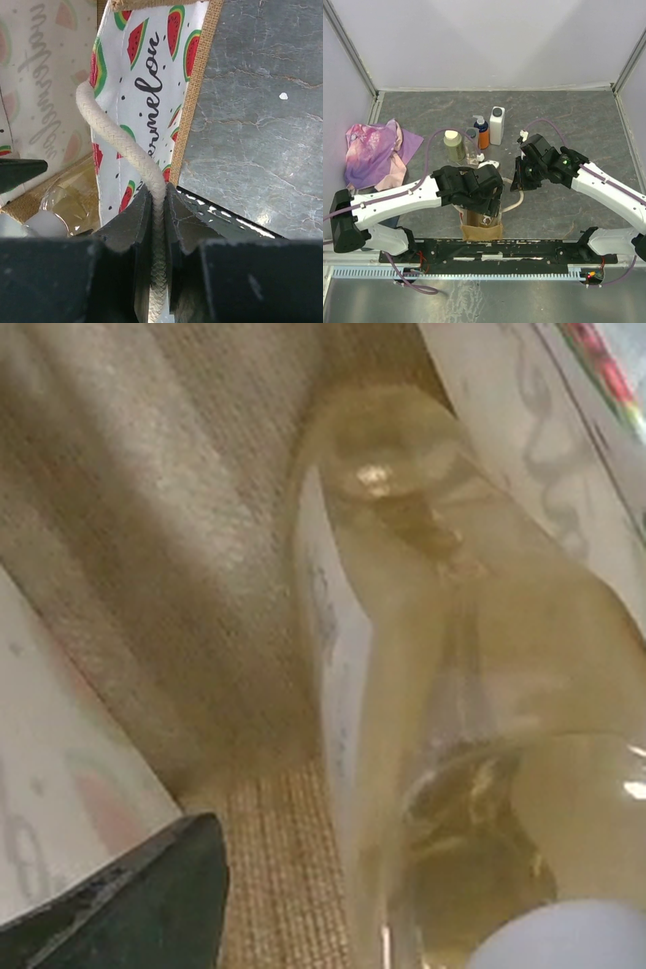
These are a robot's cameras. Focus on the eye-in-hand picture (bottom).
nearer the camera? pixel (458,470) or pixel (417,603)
Pixel (417,603).

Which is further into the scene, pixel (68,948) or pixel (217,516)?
Pixel (217,516).

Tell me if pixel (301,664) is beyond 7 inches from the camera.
Yes.

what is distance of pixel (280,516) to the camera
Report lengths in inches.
Approx. 10.5 inches.

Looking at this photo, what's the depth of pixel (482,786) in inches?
Approx. 5.5 inches.

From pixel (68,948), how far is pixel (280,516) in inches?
Approx. 7.0 inches.

